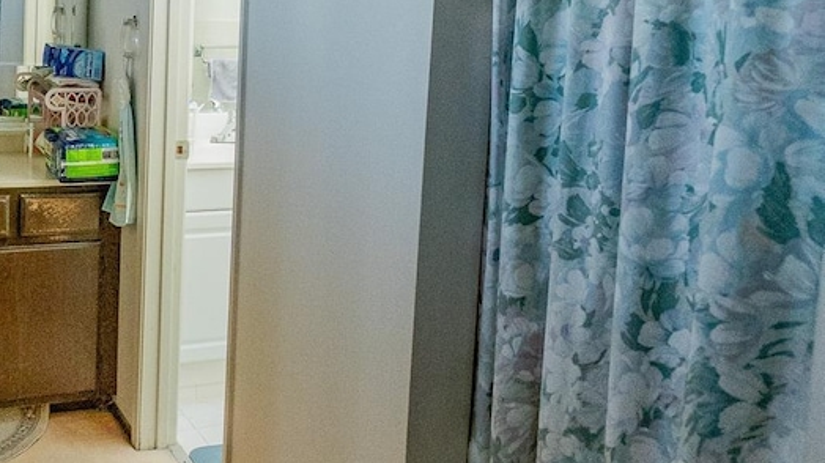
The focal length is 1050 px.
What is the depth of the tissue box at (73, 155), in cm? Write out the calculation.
Edges: (37, 145), (117, 145)
Physical size ≈ 25.6 cm
Size in pixels = 117 − 37 = 80 px
Distance from the camera = focal length × physical size / size in pixels = 1050 × 25.6 / 80 = 336.0 cm
